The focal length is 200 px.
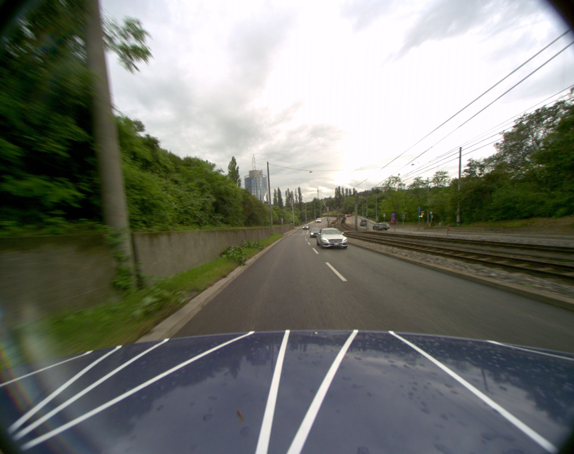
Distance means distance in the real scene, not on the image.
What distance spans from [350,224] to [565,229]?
5275 centimetres

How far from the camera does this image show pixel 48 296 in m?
2.77

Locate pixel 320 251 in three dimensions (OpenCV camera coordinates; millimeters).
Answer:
(2192, 1503, 13729)

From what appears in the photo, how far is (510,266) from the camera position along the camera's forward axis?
748cm

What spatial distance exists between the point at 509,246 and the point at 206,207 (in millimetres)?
16780

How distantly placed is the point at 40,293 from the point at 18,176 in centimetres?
267

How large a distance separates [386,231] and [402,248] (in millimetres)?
22037

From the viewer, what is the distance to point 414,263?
815 centimetres

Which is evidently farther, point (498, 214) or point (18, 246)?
point (498, 214)

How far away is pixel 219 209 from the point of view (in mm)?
12684

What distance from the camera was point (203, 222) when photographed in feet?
32.9

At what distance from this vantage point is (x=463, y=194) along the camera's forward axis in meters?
27.8

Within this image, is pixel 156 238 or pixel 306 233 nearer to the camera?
pixel 156 238

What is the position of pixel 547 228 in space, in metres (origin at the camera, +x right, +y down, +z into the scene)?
(23.44, -0.05, 18.18)

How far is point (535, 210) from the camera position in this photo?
2041 centimetres

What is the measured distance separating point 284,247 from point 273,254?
3.94 meters

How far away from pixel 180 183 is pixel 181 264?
6301 mm

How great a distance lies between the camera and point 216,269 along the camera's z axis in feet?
23.3

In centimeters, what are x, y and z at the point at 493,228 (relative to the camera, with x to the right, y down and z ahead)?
(2397, -7, 2348)

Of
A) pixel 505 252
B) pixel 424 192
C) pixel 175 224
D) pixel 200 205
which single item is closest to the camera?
pixel 175 224

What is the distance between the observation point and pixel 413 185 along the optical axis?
178ft

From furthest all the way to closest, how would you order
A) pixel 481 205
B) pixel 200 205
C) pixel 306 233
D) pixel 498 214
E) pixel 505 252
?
1. pixel 306 233
2. pixel 481 205
3. pixel 498 214
4. pixel 505 252
5. pixel 200 205

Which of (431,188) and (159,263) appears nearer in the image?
(159,263)
